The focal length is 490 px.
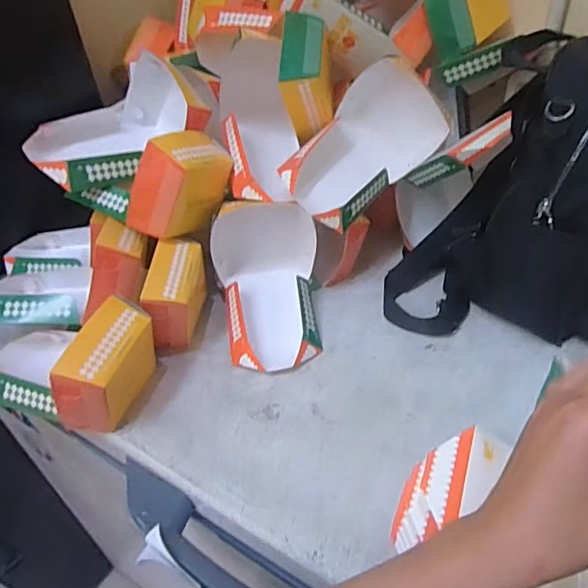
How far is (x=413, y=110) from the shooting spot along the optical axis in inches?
25.10

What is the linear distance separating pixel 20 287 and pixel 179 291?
25.7cm

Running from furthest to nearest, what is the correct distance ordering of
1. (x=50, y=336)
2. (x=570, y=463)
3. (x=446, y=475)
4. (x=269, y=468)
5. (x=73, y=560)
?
(x=73, y=560) > (x=50, y=336) > (x=269, y=468) > (x=446, y=475) > (x=570, y=463)

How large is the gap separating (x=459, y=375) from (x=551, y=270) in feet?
0.493

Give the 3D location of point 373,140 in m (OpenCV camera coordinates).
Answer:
(0.103, -0.193, 0.636)

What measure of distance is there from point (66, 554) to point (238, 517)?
918 mm

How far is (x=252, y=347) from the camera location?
1.880 feet

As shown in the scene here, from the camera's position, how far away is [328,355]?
1.900 ft

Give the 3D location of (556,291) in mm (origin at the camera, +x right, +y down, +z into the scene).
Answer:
(290, -1, 529)

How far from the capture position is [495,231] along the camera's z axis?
555mm

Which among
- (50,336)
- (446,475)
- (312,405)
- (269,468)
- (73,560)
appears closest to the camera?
(446,475)

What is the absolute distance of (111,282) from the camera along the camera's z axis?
0.548m

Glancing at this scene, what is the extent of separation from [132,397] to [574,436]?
0.446 metres

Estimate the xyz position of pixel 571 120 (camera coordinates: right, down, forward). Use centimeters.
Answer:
(26.4, -16.3, 46.2)

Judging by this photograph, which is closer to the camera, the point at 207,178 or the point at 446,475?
the point at 446,475

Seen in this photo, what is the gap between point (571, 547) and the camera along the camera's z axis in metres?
0.210

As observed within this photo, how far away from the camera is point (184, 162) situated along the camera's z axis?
51.9cm

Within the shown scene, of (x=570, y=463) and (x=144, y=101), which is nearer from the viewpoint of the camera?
(x=570, y=463)

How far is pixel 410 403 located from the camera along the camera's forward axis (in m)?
0.521

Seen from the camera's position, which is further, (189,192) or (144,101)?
(144,101)

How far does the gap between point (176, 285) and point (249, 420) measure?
0.164 metres

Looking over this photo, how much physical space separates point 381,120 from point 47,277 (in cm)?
48.2

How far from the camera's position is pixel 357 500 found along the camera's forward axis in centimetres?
44.4
